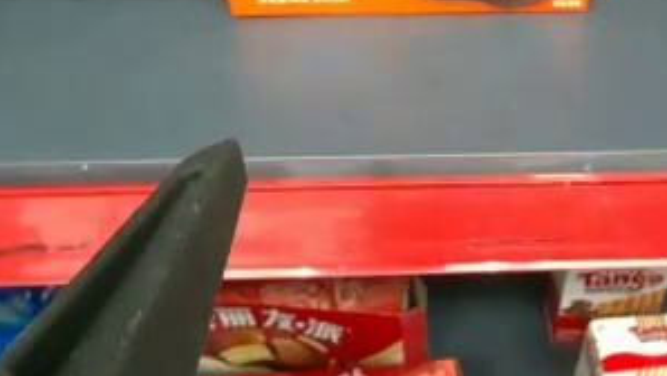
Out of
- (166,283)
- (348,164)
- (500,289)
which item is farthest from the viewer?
(500,289)

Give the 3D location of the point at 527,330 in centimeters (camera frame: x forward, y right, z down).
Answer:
(66.2, 18.0, 13.2)

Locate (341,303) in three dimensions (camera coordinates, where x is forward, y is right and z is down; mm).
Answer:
(572, 9, 88)

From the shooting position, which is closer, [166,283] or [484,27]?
[166,283]

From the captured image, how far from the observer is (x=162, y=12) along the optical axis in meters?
0.362

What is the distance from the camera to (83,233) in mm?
299

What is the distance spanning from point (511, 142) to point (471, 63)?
0.169ft

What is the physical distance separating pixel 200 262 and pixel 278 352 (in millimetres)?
521

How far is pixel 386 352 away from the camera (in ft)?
1.992

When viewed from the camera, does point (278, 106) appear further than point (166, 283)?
Yes

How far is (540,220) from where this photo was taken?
28.1 centimetres

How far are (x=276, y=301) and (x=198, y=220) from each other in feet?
1.549

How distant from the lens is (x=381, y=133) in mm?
289

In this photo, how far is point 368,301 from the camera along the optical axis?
22.49 inches

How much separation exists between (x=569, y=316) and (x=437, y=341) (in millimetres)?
122

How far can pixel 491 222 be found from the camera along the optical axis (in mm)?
282

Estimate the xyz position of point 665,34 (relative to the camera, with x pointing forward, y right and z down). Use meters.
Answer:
(0.323, 0.155, -0.073)

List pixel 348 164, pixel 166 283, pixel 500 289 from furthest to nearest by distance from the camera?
pixel 500 289 → pixel 348 164 → pixel 166 283

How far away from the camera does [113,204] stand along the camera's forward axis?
0.964 ft

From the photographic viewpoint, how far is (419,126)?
0.290 m

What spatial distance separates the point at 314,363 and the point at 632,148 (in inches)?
15.96

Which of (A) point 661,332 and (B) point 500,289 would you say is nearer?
(A) point 661,332

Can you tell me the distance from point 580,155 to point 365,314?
328 millimetres
